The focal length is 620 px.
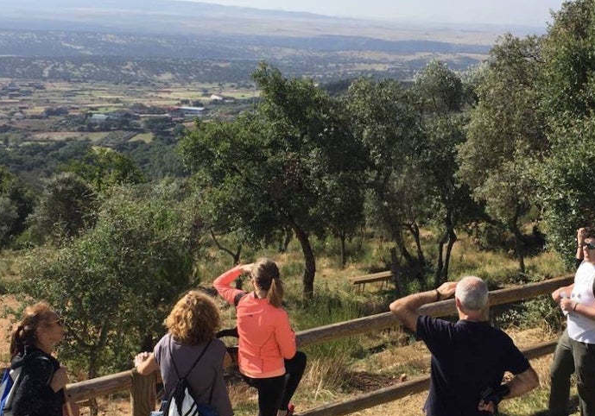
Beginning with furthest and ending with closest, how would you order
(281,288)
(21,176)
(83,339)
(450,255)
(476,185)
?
(21,176), (450,255), (476,185), (83,339), (281,288)

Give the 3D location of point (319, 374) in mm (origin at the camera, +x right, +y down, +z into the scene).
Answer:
(277, 2069, 7675)

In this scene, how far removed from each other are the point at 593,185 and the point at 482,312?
6.52m

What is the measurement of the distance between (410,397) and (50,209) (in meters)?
33.8

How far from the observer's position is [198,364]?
405 cm

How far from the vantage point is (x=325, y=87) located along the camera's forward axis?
75.6 feet

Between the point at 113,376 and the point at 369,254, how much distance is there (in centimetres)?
2456

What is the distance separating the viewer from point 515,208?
52.9 ft

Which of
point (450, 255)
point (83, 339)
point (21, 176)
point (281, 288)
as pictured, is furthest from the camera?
point (21, 176)

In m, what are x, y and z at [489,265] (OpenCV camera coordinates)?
(7.56, 2.26, 23.87)

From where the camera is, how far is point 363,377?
28.0ft

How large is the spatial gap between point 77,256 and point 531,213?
1998cm

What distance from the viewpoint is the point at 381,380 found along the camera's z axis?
846 cm

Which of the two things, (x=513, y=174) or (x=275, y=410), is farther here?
(x=513, y=174)

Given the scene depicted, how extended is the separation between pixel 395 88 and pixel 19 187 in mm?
33769

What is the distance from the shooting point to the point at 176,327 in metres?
4.03

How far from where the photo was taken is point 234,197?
20.0 m

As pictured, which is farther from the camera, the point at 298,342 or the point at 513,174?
the point at 513,174

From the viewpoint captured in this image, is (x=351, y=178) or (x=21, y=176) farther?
(x=21, y=176)

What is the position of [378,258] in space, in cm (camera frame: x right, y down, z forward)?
(366, 227, 2753)

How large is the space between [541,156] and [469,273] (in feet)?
34.9

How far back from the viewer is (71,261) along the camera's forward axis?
1208cm

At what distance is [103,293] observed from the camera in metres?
12.1
